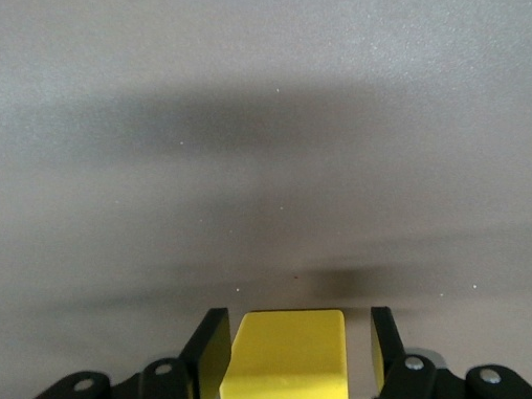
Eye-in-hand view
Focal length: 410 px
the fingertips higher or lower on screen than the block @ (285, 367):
higher
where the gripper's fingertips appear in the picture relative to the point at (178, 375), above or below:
above
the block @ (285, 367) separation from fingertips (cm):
1.6
